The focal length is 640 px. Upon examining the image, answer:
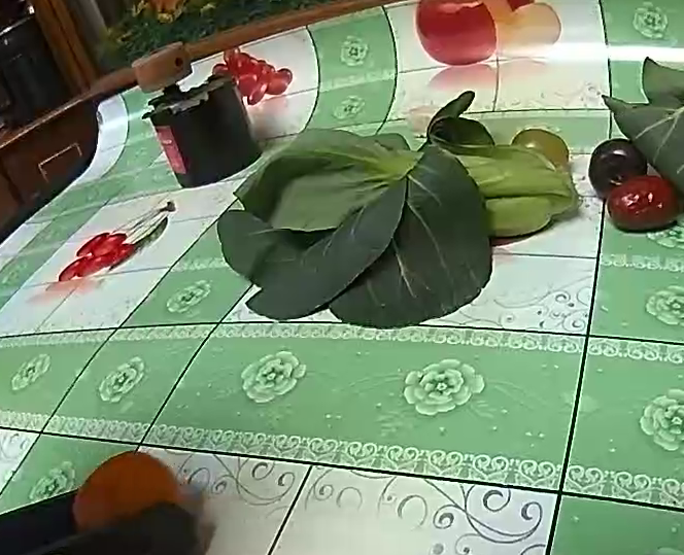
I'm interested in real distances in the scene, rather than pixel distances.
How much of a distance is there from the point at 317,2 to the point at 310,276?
102.3 cm

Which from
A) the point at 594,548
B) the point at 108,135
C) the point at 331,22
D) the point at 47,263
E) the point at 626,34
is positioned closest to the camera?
the point at 594,548

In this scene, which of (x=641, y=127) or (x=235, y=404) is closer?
(x=235, y=404)

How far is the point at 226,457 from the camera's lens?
0.183 m

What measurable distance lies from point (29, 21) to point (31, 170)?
1.147 ft

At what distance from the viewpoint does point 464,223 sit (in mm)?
227

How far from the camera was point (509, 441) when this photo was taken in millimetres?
157

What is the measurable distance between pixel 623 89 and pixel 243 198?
0.230m

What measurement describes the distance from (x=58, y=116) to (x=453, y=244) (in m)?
1.284

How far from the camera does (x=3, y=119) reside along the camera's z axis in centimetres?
133.4

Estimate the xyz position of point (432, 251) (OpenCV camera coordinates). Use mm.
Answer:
(32, -10, 228)

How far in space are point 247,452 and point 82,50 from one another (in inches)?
53.18

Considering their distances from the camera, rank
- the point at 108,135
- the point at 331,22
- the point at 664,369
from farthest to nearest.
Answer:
the point at 108,135, the point at 331,22, the point at 664,369

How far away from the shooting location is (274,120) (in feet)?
1.462

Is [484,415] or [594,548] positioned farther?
[484,415]

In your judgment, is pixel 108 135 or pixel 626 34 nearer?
pixel 626 34

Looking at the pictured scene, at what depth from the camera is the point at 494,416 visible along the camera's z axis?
6.50 inches

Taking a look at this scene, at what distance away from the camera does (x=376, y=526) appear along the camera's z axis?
0.146 meters

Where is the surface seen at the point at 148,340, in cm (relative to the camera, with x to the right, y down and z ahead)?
(-7.9, 2.3, 25.3)

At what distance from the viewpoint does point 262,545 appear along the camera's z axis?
0.151 meters

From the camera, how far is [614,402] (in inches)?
6.23

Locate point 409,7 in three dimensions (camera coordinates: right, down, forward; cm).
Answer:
(4.0, -18.5, 39.9)

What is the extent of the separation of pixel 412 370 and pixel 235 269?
0.347ft
